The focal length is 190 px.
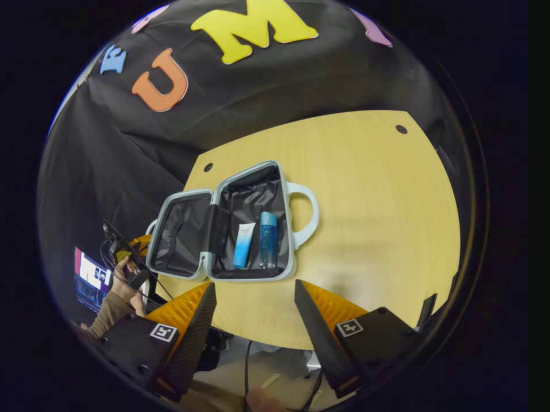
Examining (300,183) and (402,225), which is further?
(300,183)

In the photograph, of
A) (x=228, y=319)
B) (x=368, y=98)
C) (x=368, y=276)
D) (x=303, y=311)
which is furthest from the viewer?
(x=368, y=98)

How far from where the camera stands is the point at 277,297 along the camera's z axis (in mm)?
368

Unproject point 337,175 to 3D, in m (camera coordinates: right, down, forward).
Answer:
(0.173, -0.094, 0.467)

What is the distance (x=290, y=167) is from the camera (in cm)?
55.8

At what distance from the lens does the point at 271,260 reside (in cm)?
38.8

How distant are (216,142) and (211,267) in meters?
0.740

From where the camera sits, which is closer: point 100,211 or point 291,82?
point 291,82

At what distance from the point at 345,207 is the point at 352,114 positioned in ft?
1.460

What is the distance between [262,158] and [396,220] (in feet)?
1.629

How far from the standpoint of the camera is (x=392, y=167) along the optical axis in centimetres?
40.2

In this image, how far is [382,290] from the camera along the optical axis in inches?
11.21

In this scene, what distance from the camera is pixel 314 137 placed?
1.886ft

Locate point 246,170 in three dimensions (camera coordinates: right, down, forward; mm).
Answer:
(-85, -121, 529)

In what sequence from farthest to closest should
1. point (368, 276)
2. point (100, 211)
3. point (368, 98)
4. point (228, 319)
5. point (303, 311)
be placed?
point (100, 211), point (368, 98), point (228, 319), point (368, 276), point (303, 311)

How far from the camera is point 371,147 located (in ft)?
1.508

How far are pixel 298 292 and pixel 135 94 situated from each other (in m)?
1.030

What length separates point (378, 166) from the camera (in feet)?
1.384

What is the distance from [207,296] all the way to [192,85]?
0.820 metres

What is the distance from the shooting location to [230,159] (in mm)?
741

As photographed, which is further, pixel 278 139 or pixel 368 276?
pixel 278 139

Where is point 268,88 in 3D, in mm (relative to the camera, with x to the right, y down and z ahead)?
(-6, -494, 538)

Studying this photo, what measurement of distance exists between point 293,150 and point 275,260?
0.411 metres
